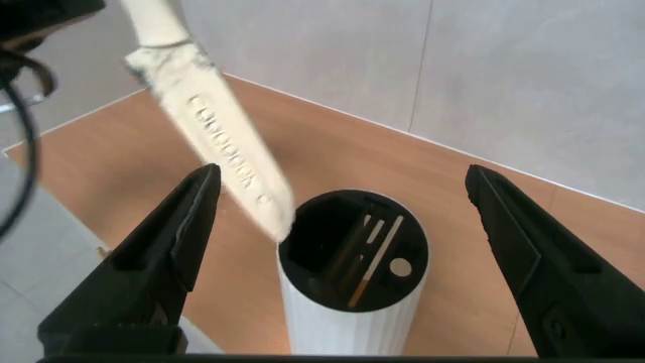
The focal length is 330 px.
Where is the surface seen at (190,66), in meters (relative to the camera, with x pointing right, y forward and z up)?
(-0.085, 0.216, 0.075)

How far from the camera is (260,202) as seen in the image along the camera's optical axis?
9.81 inches

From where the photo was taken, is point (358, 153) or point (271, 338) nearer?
point (271, 338)

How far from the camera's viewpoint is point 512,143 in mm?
629

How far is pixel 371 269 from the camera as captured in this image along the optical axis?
308 mm

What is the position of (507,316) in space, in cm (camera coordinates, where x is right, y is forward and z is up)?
(25.2, 44.0, -18.4)

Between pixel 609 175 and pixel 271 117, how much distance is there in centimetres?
72.1

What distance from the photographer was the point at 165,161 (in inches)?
30.36

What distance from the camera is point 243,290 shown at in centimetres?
49.3

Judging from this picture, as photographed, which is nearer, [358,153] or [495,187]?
[495,187]

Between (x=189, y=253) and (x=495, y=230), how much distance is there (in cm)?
10.0

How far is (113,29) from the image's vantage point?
88.6 centimetres

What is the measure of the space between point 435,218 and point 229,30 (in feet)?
2.555

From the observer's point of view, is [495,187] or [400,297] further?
[400,297]

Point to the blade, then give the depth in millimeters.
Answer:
(228, 151), 235 millimeters

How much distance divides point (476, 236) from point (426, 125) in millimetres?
285

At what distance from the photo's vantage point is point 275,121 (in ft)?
2.834

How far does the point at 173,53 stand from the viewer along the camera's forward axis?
212mm
